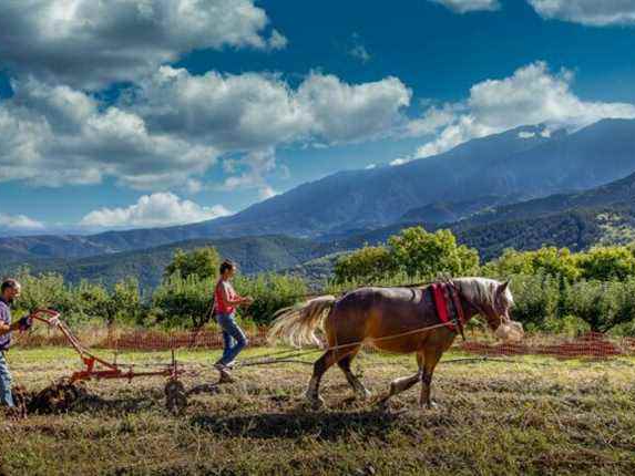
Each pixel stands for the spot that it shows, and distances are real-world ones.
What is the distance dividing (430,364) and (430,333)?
1.55 ft

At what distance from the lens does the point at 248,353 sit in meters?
17.7

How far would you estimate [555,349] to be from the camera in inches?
685

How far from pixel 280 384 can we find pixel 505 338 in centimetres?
400

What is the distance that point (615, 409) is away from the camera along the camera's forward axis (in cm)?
879

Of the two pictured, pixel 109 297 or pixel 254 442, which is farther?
pixel 109 297

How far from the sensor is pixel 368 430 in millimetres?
7982

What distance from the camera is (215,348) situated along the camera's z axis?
19.3 metres

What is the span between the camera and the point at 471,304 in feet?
30.4

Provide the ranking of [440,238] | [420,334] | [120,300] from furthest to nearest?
[440,238], [120,300], [420,334]

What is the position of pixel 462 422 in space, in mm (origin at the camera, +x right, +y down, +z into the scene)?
(2060, 2627, 8214)

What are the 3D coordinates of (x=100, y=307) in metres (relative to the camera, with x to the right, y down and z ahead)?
(-11.91, 3.80, 30.66)

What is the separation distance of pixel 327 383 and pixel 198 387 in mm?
2366

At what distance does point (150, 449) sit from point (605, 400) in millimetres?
6912

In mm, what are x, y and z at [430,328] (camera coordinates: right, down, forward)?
(1740, 1397, 8895)

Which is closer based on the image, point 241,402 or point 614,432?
point 614,432

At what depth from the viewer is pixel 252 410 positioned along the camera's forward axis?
8990 millimetres

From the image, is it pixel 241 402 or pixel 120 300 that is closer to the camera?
pixel 241 402

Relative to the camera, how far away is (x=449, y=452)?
7.18 metres

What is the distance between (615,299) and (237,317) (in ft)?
52.7

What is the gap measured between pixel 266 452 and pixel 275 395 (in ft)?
7.94

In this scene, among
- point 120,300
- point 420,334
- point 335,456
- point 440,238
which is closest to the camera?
point 335,456

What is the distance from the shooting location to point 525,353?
17.1 metres
